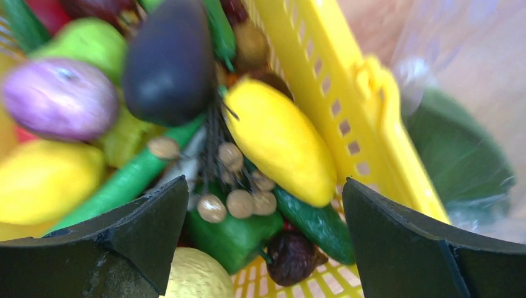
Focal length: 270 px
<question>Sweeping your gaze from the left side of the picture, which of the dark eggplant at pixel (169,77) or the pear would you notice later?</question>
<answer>the dark eggplant</answer>
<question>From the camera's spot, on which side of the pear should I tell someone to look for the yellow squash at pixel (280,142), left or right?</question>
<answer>right</answer>
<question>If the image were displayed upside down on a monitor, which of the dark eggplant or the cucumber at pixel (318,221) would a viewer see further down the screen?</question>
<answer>the dark eggplant</answer>
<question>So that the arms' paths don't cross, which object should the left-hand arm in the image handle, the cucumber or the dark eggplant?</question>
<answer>the dark eggplant</answer>
